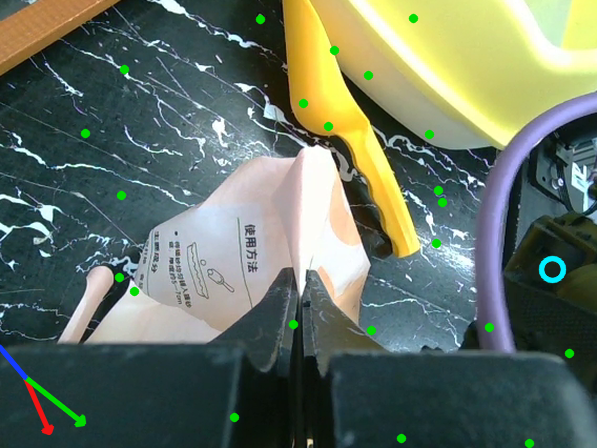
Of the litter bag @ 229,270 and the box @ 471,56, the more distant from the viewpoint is the box.
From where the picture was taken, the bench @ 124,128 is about 26.9 cm away.
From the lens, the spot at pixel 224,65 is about 31.3 cm away.
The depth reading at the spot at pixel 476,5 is 25.3 cm.
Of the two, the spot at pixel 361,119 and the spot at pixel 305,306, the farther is the spot at pixel 361,119.
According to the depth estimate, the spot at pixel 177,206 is 27.6 cm from the camera.
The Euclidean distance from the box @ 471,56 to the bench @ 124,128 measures 24.0 cm.
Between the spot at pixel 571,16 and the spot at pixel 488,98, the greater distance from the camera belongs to the spot at pixel 571,16.
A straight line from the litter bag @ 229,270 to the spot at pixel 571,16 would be 41.4 cm long.
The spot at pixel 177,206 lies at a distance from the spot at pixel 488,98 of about 23.9 cm.
